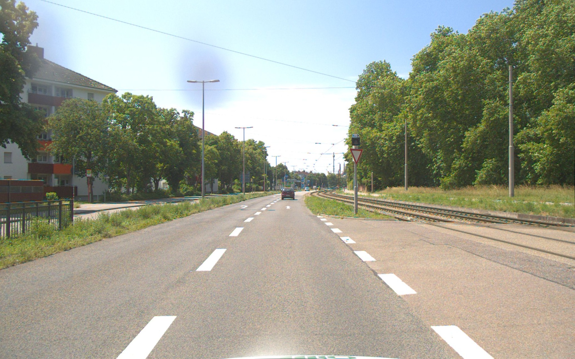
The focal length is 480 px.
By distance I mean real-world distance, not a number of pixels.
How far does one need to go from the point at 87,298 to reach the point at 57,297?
1.32ft

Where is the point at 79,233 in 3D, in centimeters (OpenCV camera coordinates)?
(-581, 149, 1323)

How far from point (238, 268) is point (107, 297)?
292 cm

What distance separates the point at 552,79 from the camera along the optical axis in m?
48.4

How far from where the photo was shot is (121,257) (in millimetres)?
10518

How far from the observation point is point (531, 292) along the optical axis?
641 cm

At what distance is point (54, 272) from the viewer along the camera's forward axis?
28.6ft

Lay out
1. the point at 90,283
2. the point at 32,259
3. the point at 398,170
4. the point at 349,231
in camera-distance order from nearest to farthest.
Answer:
1. the point at 90,283
2. the point at 32,259
3. the point at 349,231
4. the point at 398,170

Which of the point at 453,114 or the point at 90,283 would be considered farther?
the point at 453,114

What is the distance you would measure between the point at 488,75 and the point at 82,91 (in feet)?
166

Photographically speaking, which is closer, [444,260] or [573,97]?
[444,260]

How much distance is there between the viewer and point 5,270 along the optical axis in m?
8.87

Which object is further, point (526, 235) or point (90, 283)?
point (526, 235)

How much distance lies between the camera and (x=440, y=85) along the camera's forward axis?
2365 inches

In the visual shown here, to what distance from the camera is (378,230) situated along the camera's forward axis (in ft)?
52.8

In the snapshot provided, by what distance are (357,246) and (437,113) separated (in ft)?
165

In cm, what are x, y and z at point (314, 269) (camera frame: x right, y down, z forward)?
(42, 161, 880)

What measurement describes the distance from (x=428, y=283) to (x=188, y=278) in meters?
3.79

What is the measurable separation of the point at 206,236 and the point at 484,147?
160 feet

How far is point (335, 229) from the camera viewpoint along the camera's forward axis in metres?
17.2

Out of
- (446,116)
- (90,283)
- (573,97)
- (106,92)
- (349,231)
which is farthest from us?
(106,92)

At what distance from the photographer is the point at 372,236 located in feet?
46.3

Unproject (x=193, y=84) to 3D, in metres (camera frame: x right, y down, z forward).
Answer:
(-7.15, -6.33, 34.84)
